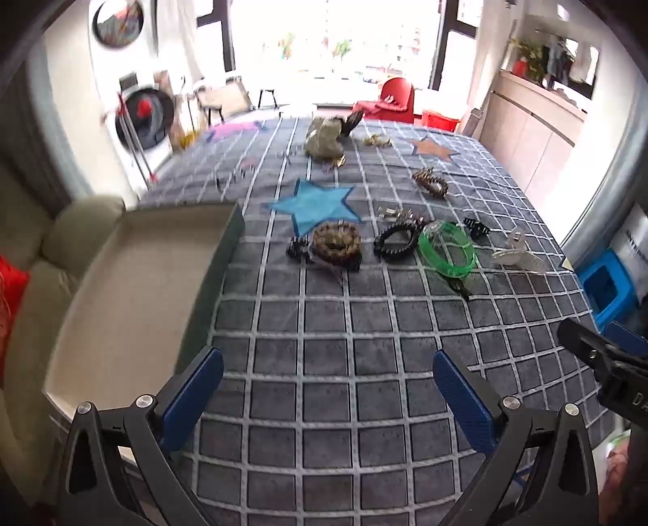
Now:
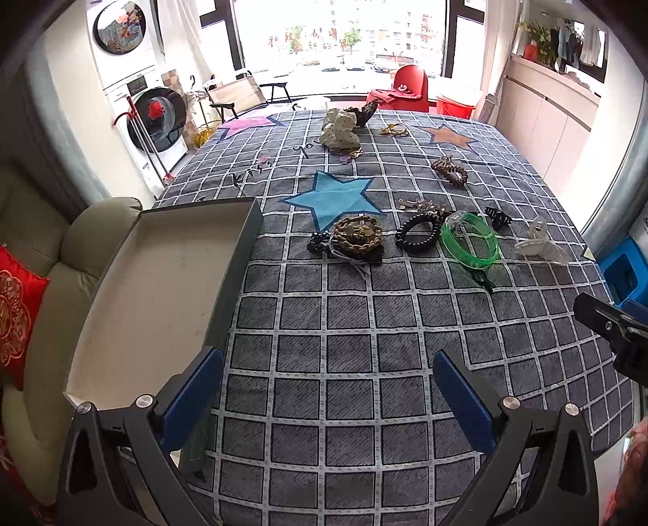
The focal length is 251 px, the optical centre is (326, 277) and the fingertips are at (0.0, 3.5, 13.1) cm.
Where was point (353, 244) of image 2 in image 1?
[331, 250]
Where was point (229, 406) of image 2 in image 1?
[207, 408]
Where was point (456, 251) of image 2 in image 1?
[433, 260]
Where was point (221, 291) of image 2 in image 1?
[200, 293]
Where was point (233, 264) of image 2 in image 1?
[213, 267]
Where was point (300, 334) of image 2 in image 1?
[277, 337]
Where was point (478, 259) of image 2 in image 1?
[455, 268]
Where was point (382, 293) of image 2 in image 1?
[359, 299]
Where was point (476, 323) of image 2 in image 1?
[452, 329]
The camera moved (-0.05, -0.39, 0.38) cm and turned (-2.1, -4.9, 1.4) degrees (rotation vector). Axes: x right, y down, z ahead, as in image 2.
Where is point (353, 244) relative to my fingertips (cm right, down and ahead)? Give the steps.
In image 1: (331, 250)
Lens distortion: small
With the camera's turn undone = (331, 250) rotated by (2.1, 4.9, -1.4) degrees = (352, 240)
Shift in y = 240 − 244 = -4 px, too small to triangulate
Estimated depth ≈ 26.3 cm
Right of the camera = (x − centre x) × depth / focal length = (353 − 326) × 26.3 / 251 = 2.8 cm
Down from the camera = (y − centre y) × depth / focal length = (244 − 277) × 26.3 / 251 = -3.5 cm
From the fingertips = (right, down, depth) − fingertips = (2.8, -3.5, 26.3) − (0.0, 3.5, 13.1) = (2.8, -7.0, 13.2) cm
Between the fingers? no
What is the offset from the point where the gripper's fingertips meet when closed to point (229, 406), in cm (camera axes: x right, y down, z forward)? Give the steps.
In image 1: (207, 408)
Lens distortion: too large to triangulate
Estimated depth ≈ 18.3 cm
Right of the camera ≈ -8.3 cm
Down from the camera ≈ 11.1 cm
From the fingertips = (right, down, depth) − fingertips = (-8.3, 11.1, 18.3) − (0.0, 3.5, 13.1) = (-8.3, 7.6, 5.2) cm
Between the fingers? no
